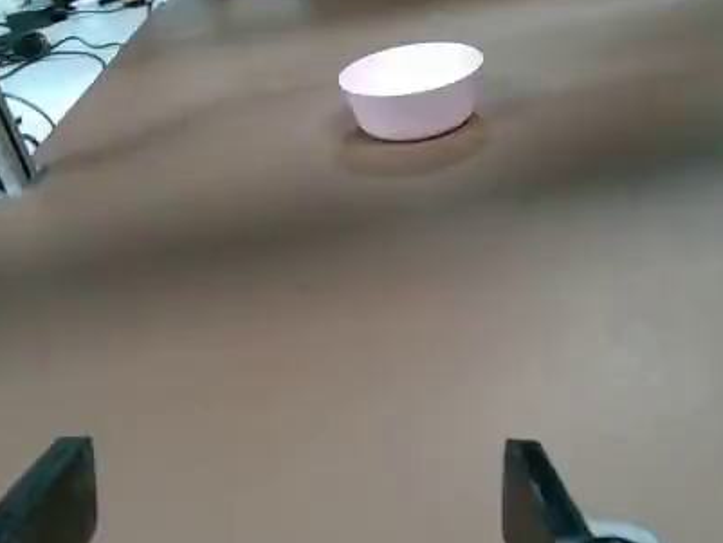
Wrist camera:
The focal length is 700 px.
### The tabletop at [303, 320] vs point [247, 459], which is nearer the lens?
point [247, 459]

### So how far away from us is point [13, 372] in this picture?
40.3 cm

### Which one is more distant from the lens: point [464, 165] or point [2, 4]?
point [2, 4]

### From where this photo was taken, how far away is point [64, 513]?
12.6 cm

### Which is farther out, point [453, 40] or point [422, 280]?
point [453, 40]

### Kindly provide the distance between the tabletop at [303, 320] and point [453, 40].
47.6 cm

